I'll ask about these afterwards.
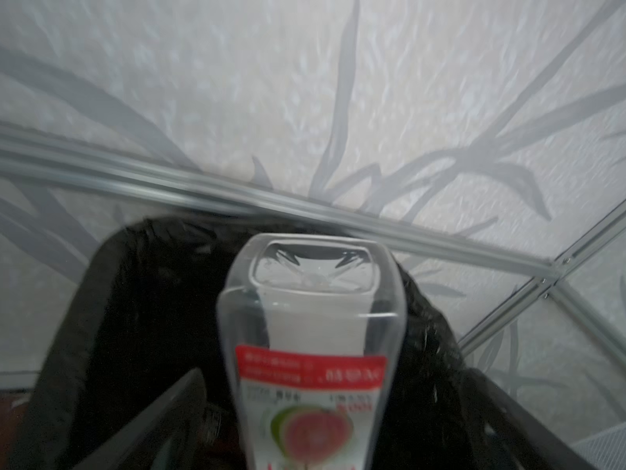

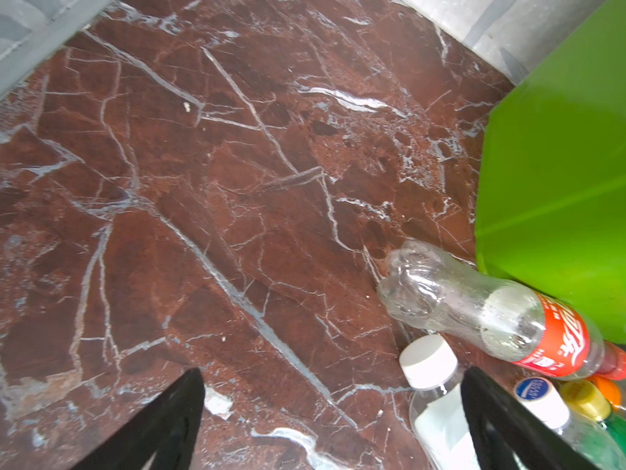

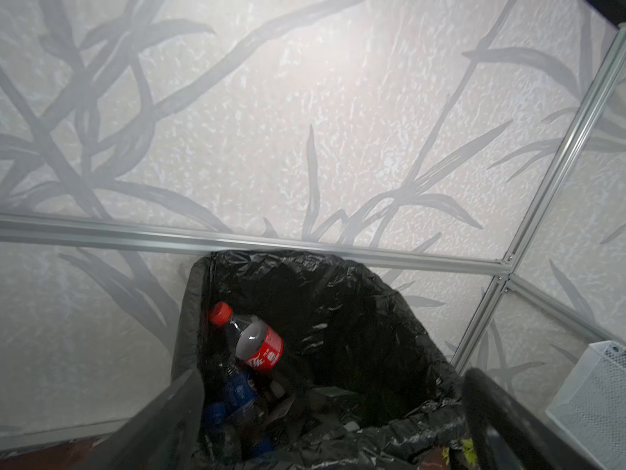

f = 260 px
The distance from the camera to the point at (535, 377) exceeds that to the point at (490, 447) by 0.570 metres.
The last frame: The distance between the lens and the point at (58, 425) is 0.530 metres.
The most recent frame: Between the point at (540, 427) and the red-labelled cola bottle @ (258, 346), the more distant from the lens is the red-labelled cola bottle @ (258, 346).
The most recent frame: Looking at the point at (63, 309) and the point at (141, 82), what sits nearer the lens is the point at (141, 82).
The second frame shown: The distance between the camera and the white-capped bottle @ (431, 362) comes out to 0.184 metres.
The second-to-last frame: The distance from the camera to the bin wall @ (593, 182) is 0.169 metres.
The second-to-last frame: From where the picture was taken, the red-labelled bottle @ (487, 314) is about 0.193 metres away.
